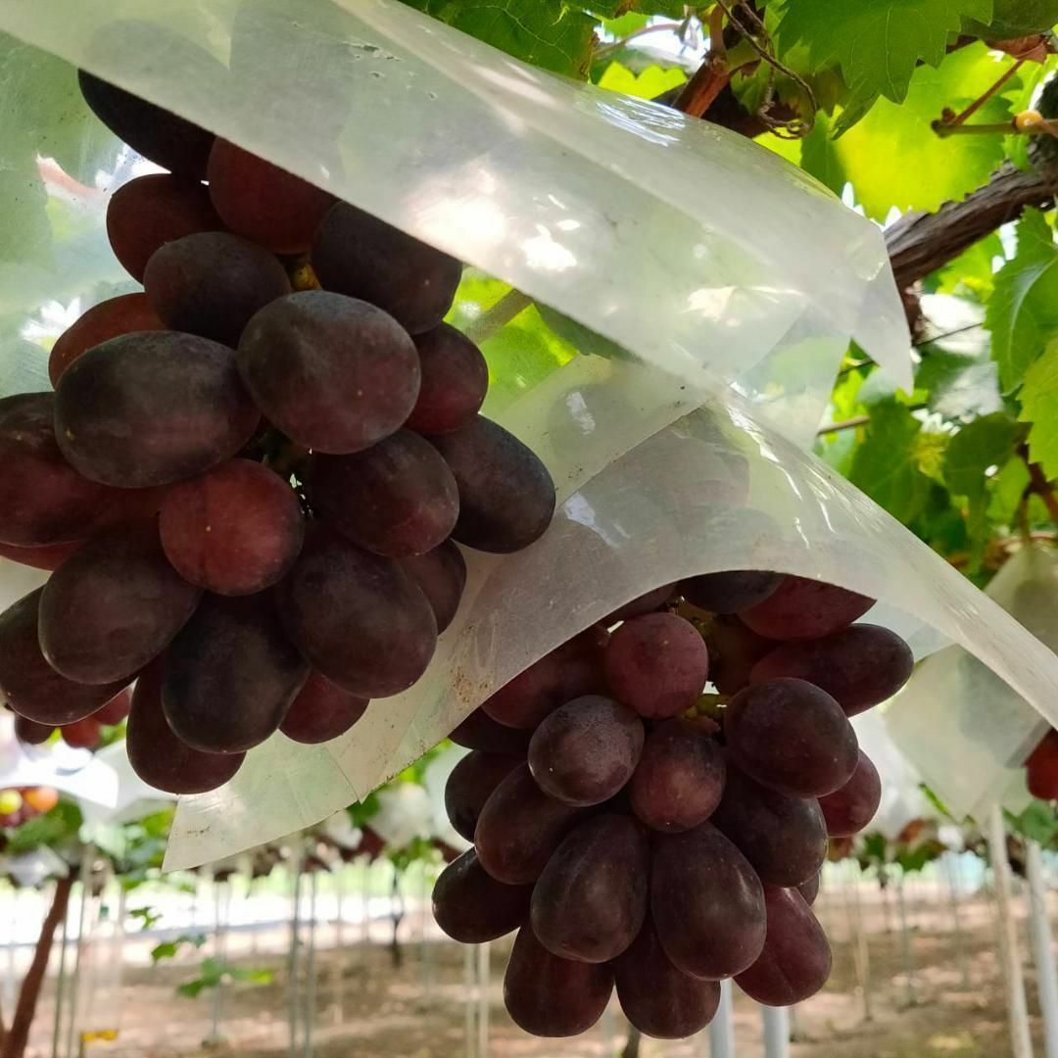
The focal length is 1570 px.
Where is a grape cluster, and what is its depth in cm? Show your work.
Position in the image: (671, 800)
Edge pixels: (505, 999), (841, 589)
Apparent span = sqrt((841 - 505)**2 + (999 - 589)**2) = 530 px
Physical span ~ 10.4 cm
Distance = focal length * physical span / apparent span = 1570 * 10.4 / 530 = 30.8 cm
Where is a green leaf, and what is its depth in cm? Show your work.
Position in the image: (913, 146)
Edge pixels: (835, 188), (1002, 70)
Apparent span = sqrt((1002 - 835)**2 + (188 - 70)**2) = 204 px
Physical span ~ 6.4 cm
Distance = focal length * physical span / apparent span = 1570 * 6.4 / 204 = 49.3 cm
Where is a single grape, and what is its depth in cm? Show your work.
Position in the image: (153, 409)
Edge pixels: (55, 422), (248, 397)
Apparent span = sqrt((248 - 55)**2 + (422 - 397)**2) = 195 px
Physical span ~ 3.1 cm
Distance = focal length * physical span / apparent span = 1570 * 3.1 / 195 = 25.0 cm
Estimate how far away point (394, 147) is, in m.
0.249
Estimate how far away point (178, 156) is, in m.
0.289
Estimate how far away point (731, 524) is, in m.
0.284
